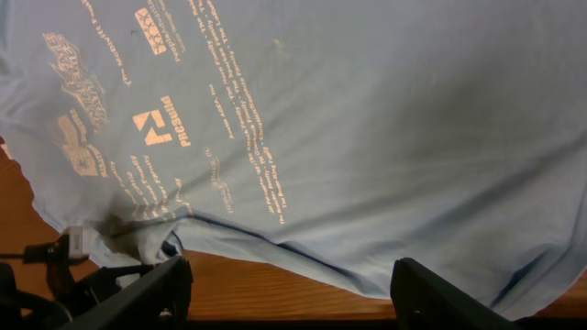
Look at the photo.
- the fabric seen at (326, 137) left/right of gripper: Right
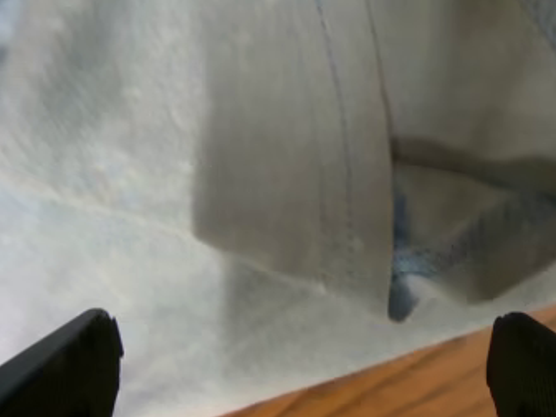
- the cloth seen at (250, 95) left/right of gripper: Left
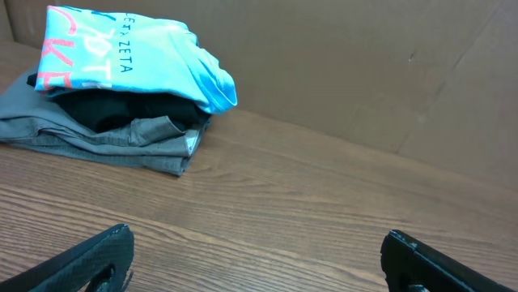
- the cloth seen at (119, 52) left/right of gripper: Left
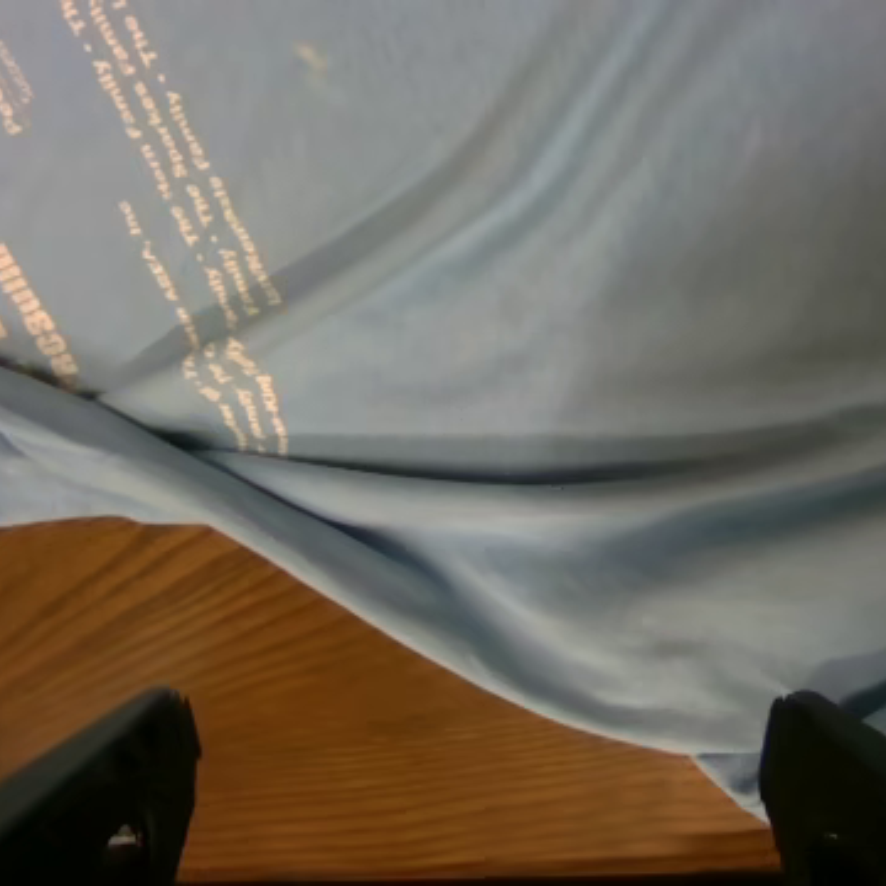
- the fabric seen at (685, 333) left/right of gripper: Right
